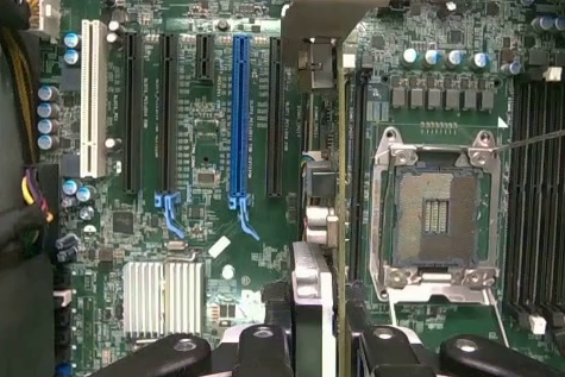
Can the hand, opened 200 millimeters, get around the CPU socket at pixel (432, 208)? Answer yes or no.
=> yes
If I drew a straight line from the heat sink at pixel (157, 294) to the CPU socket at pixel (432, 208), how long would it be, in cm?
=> 16.6
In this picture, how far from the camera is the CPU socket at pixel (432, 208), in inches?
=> 10.8
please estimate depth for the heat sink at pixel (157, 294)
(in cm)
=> 26.6
